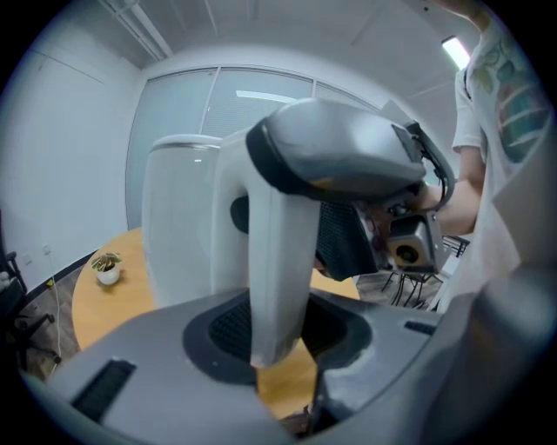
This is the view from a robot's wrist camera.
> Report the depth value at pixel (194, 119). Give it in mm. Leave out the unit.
1023
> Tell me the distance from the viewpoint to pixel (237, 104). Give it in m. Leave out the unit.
1.043
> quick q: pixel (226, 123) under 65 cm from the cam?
no
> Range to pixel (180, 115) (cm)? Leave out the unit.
98.4
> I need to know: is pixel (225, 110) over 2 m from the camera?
no
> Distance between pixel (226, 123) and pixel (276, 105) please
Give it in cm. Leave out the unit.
54.2
